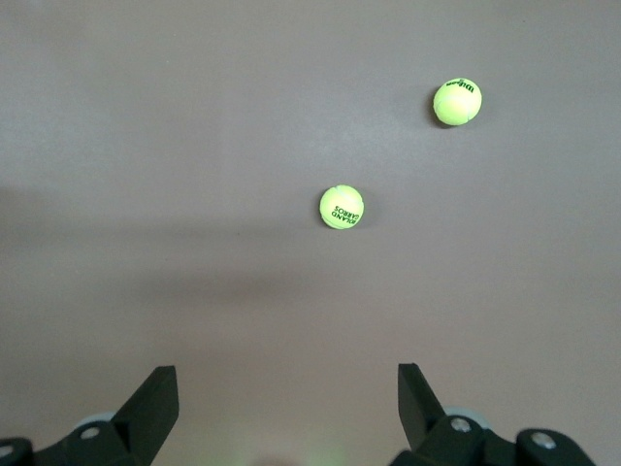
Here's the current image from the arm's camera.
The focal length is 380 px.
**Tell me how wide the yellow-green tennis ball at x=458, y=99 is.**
Something like 6.9 centimetres.

